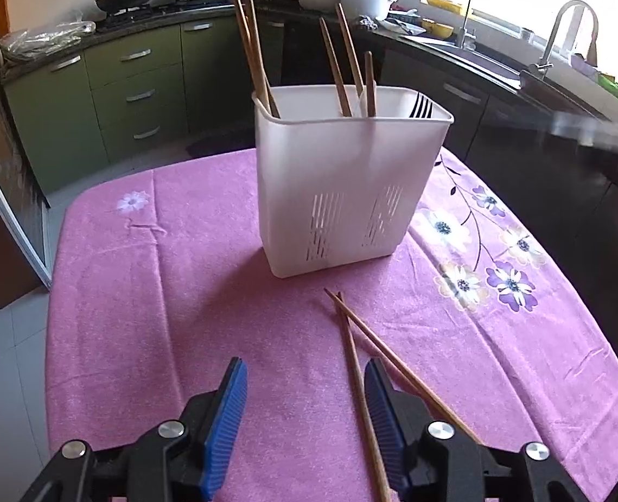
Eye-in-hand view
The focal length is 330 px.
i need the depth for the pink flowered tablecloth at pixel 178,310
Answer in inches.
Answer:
The pink flowered tablecloth at pixel 178,310 sits about 10.7 inches away.
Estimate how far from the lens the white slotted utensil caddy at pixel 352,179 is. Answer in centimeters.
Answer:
Its depth is about 23.9 centimeters.
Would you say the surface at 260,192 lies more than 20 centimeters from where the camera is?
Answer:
yes
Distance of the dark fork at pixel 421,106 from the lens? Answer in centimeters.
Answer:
Roughly 25.3 centimeters from the viewpoint.
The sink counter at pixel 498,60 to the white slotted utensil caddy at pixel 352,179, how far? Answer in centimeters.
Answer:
It's about 138.6 centimeters.
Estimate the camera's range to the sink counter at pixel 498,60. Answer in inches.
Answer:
It's about 42.7 inches away.
